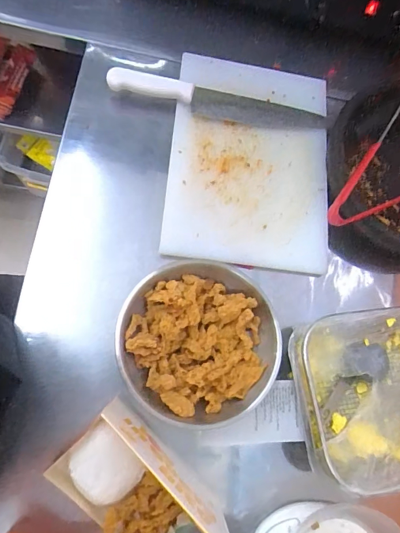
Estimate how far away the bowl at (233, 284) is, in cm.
48.5
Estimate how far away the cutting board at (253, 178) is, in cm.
60.2
